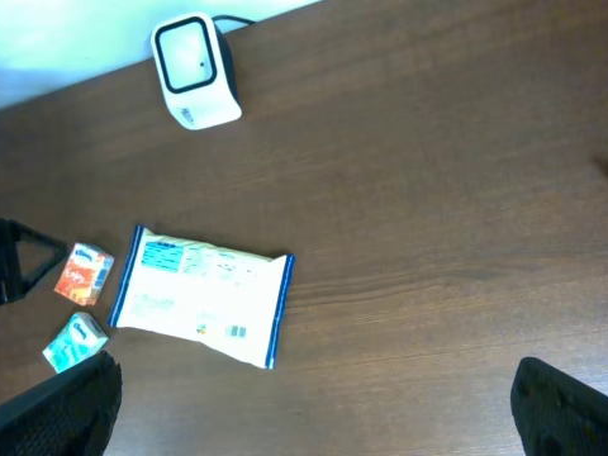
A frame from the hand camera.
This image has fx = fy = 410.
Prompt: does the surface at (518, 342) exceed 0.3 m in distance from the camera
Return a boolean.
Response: True

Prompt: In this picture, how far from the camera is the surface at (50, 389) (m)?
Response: About 0.07 m.

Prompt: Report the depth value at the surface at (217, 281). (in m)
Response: About 0.51 m.

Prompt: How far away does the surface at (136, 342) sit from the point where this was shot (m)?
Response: About 0.56 m.

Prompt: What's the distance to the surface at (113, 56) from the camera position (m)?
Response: About 0.63 m.

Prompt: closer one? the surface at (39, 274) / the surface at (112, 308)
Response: The surface at (39, 274).

